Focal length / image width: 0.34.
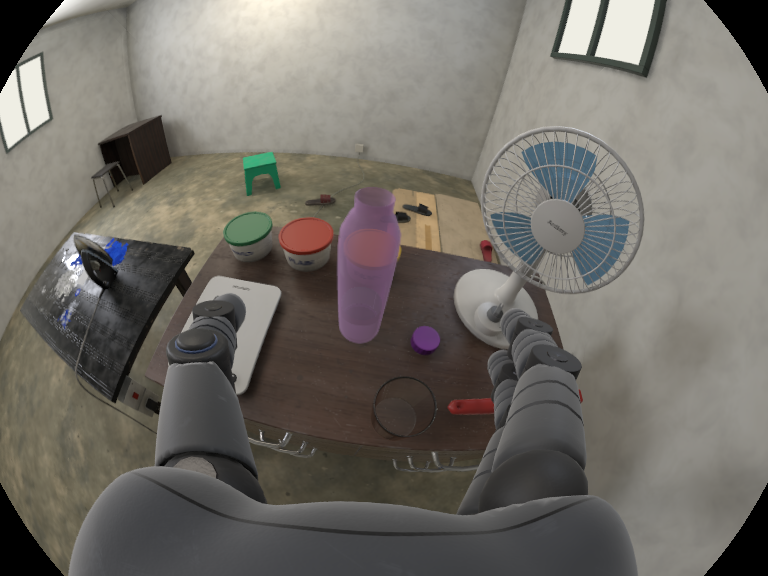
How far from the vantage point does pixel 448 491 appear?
0.86 m

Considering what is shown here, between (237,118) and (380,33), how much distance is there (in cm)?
190.5

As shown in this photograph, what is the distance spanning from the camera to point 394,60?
1841 mm

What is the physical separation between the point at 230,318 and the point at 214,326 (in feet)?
0.06

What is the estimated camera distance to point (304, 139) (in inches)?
101.18

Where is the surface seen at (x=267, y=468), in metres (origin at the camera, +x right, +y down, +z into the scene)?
(-0.491, 0.760, 0.831)

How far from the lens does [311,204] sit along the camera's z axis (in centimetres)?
199.0

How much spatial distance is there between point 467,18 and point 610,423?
3.13m

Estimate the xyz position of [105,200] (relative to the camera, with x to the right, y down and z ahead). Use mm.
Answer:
(-3703, -1164, 1853)

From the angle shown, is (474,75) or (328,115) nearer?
(474,75)

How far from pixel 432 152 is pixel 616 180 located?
2192 mm

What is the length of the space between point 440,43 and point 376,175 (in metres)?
1.57

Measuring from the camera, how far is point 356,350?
431 millimetres

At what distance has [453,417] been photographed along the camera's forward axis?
1.225 feet

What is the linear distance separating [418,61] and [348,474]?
3159 millimetres

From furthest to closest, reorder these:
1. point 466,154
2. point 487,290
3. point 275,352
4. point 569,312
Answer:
point 466,154
point 569,312
point 487,290
point 275,352

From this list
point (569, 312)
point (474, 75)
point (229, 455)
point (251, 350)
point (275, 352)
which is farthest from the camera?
point (474, 75)

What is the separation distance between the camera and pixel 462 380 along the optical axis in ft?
1.37

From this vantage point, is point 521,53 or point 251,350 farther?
point 521,53

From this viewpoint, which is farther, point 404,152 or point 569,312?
point 404,152

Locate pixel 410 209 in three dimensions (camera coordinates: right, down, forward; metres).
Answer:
(0.223, -0.661, 2.108)

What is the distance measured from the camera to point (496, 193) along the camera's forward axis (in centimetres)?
206.5

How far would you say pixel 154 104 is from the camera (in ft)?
6.30
